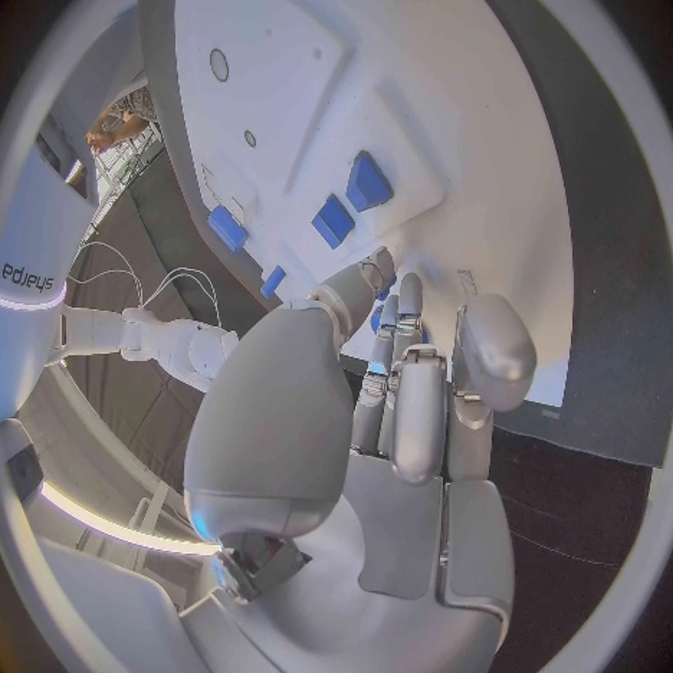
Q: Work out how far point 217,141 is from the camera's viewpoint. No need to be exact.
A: 0.13 m
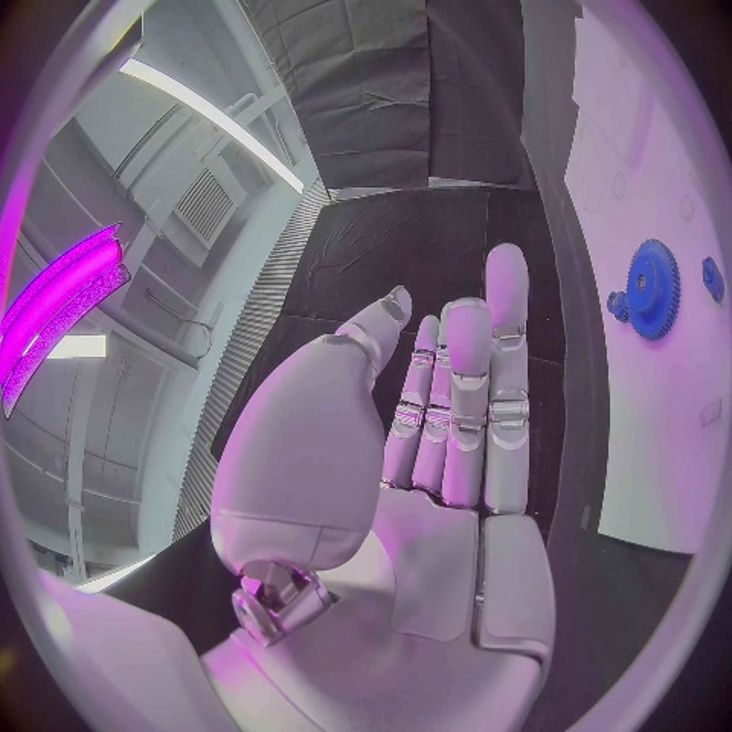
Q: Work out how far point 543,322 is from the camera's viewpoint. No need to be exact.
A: 0.62 m
